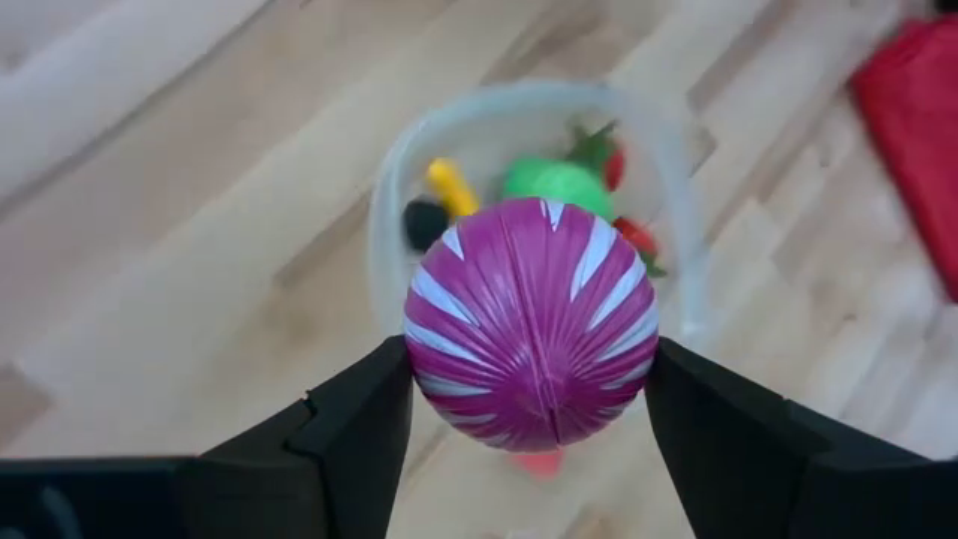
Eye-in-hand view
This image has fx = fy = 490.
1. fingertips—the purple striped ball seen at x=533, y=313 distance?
around 1.8 centimeters
